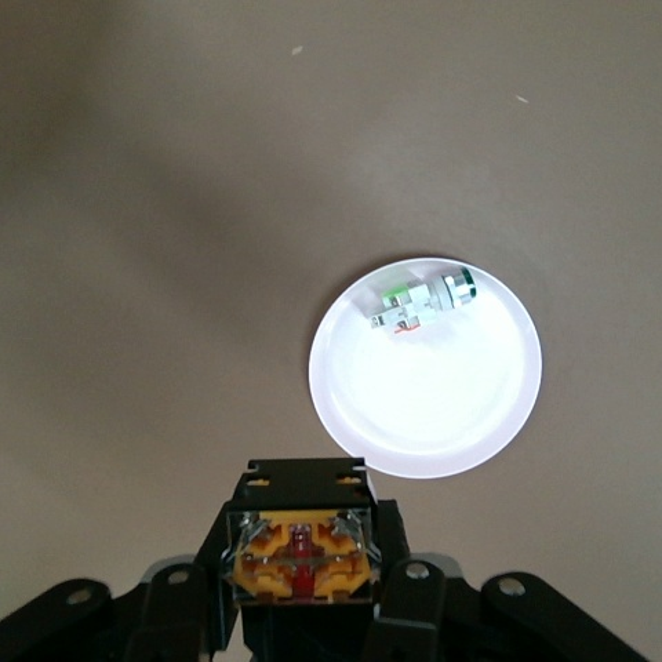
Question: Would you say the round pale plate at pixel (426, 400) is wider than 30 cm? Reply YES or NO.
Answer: NO

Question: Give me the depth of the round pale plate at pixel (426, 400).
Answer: about 0.442 m

